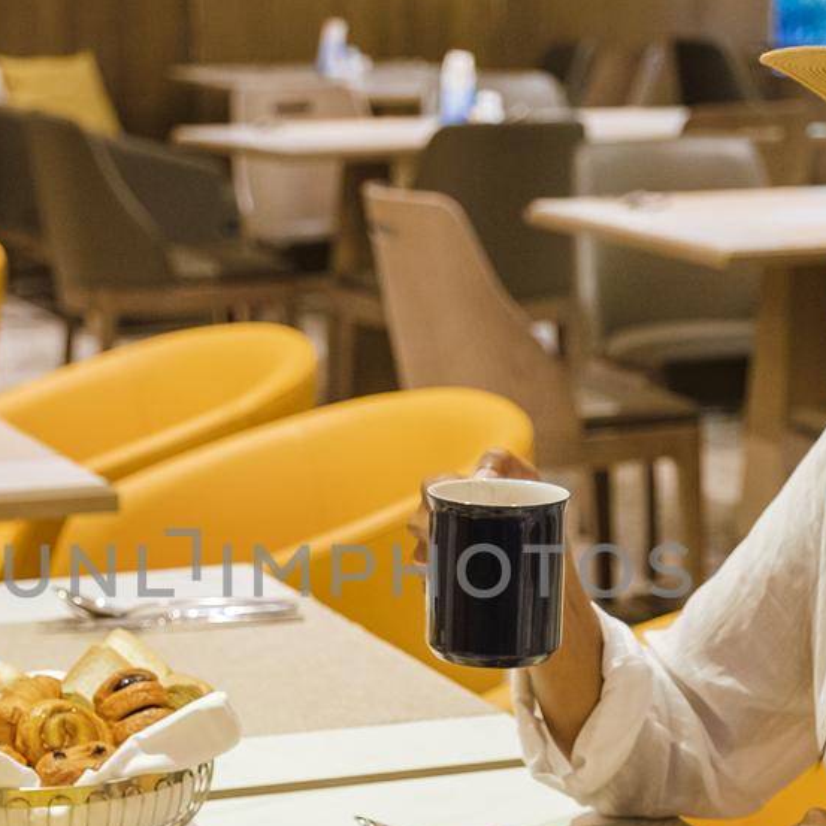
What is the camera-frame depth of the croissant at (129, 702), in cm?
170.0
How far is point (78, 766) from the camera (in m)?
1.643
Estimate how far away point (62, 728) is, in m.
1.663
